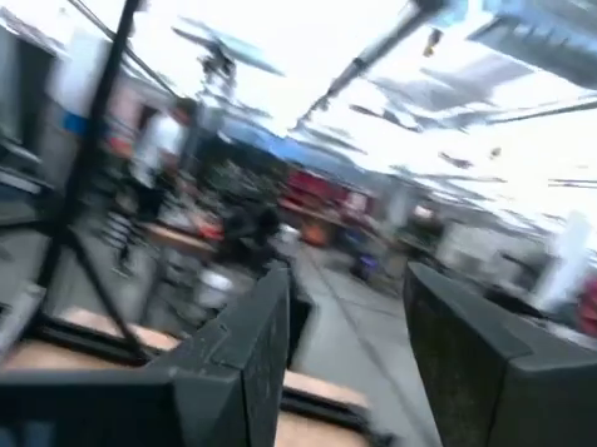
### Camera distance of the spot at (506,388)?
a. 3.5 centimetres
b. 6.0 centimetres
b. 6.0 centimetres

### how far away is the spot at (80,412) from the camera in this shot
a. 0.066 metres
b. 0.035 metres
b. 0.035 metres

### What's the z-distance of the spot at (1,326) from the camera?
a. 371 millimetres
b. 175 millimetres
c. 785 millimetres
c. 785 millimetres

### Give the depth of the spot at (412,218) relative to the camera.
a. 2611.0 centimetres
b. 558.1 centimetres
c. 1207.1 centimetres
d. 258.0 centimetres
b. 558.1 centimetres

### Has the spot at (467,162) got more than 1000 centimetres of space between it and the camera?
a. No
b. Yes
a. No

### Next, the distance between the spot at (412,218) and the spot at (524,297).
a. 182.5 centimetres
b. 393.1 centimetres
a. 182.5 centimetres

